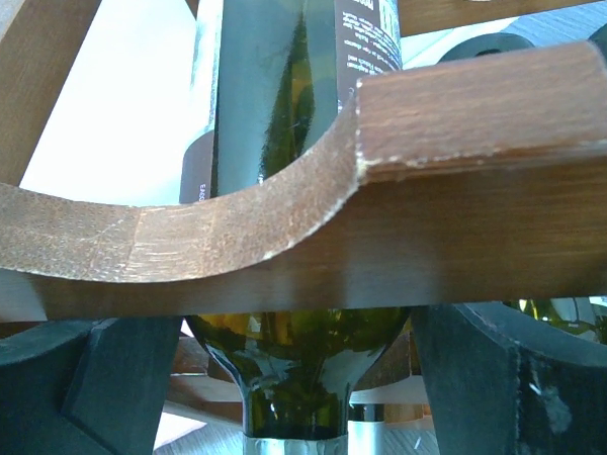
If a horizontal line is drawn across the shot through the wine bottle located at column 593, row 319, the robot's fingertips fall above it.
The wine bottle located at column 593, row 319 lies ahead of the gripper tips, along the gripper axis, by 0.03 m.
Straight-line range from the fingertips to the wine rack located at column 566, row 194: 0.10 m.
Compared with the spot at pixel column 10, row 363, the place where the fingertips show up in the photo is higher.
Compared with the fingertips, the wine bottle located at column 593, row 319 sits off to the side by 0.16 m right.
